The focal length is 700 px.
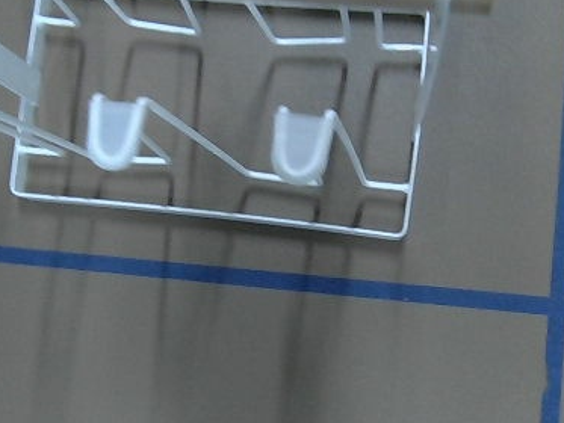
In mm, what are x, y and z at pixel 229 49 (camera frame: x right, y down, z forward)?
(-31, -95, 416)

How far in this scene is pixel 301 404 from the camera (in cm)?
38.3

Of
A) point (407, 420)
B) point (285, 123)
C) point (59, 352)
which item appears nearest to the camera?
point (285, 123)

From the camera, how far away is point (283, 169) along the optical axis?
0.24 meters

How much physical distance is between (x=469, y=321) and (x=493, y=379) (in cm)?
3.4

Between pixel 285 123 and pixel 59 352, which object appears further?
pixel 59 352

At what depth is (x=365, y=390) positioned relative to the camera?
0.38 meters

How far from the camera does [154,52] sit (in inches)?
16.50

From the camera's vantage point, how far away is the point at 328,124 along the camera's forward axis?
0.24 metres

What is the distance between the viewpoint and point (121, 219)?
0.41m

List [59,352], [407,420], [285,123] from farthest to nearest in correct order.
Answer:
[59,352] → [407,420] → [285,123]

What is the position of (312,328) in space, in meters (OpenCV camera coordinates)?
(0.017, 0.066, 0.388)

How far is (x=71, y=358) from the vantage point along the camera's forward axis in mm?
401

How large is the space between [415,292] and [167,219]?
0.483 ft

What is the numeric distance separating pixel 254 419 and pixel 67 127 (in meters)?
0.20

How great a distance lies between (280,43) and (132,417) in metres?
0.23

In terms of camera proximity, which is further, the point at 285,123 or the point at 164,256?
the point at 164,256

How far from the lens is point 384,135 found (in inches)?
15.71

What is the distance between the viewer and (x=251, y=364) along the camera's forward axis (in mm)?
389

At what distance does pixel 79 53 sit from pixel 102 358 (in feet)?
0.60

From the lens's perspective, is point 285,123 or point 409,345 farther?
point 409,345

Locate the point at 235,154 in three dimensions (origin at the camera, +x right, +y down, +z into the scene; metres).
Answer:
(-0.027, -0.033, 0.407)

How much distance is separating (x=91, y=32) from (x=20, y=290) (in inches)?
6.27
